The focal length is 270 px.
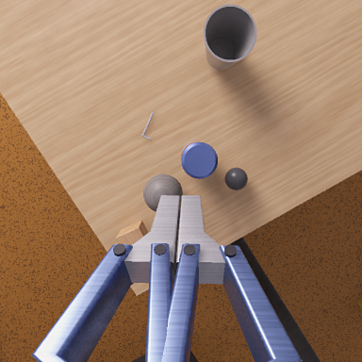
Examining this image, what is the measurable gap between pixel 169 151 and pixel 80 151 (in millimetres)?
164

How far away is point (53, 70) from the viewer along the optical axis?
0.49 m

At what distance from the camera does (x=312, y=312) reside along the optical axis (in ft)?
5.11

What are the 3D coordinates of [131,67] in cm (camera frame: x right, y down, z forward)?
(-8.8, -20.4, 49.4)

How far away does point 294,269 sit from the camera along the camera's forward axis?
1.51m

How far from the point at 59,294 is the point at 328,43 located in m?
1.66

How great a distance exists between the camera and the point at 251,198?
0.53 meters

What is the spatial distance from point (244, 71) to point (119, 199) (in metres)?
0.34

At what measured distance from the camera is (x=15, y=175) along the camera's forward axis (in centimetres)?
143.2

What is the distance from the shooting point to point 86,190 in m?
0.53

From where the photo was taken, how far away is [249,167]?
1.712ft

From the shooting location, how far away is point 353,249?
4.910 ft

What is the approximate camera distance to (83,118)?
508 millimetres

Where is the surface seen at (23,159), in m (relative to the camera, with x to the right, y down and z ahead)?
(-0.792, -0.112, 1.419)

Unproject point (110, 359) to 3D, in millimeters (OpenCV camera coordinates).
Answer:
(-404, 1033, 1597)

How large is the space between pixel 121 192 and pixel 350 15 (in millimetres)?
538

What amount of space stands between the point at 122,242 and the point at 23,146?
1174mm
